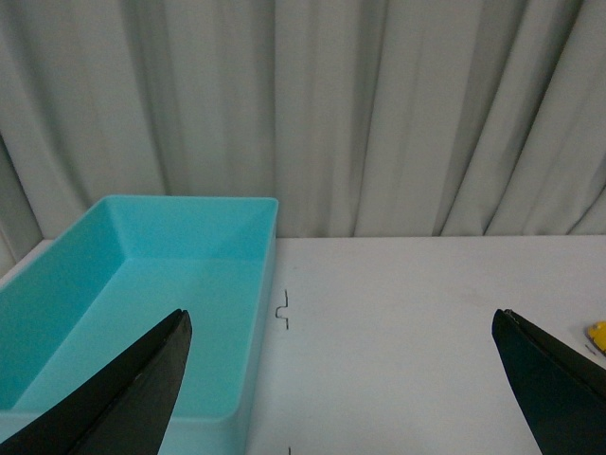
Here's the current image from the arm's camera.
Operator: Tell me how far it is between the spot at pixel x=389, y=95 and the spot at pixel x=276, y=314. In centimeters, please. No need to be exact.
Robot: Approximately 29 centimetres
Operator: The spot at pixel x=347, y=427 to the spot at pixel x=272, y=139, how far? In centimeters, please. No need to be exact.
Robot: Approximately 34 centimetres
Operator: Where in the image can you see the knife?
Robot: Can't see any knife
